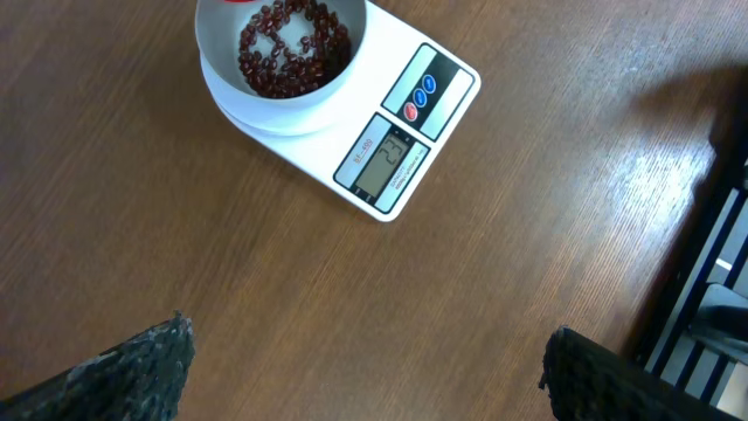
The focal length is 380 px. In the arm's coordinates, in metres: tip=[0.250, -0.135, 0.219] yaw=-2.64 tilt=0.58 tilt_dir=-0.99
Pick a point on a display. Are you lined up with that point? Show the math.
Display: pixel (390, 152)
Spot straight below the gripper: (386, 283)
Offset right in the image ~ 0.003 m
Offset up in the image ~ 0.109 m
Image right, in the arm's axes = (cos(yaw), sin(yaw)) = (cos(-2.64), sin(-2.64)) = (-0.877, -0.481)
Image up, in the arm's axes = (-sin(yaw), cos(yaw)) = (0.481, -0.877)
Move = offset right * image right + offset up * image up = 0.003 * (-0.877, -0.481) + 0.109 * (0.481, -0.877) = (0.050, -0.097) m
Target = tip + move = (0.250, -0.135) + (0.050, -0.097) = (0.300, -0.232) m
Length of the move = sqrt(0.050**2 + (-0.097)**2) = 0.109 m
Lined up (within 0.02 m)? 0.109 >= 0.02, so no
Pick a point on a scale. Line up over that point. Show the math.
Scale: pixel (395, 109)
Spot straight below the gripper: (386, 283)
Offset right in the image ~ 0.007 m
Offset up in the image ~ 0.146 m
Image right, in the arm's axes = (cos(yaw), sin(yaw)) = (cos(-2.64), sin(-2.64)) = (-0.877, -0.481)
Image up, in the arm's axes = (-sin(yaw), cos(yaw)) = (0.481, -0.877)
Move = offset right * image right + offset up * image up = 0.007 * (-0.877, -0.481) + 0.146 * (0.481, -0.877) = (0.064, -0.131) m
Target = tip + move = (0.250, -0.135) + (0.064, -0.131) = (0.314, -0.266) m
Length of the move = sqrt(0.064**2 + (-0.131)**2) = 0.146 m
Lined up to begin with (within 0.02 m)? 0.146 >= 0.02, so no
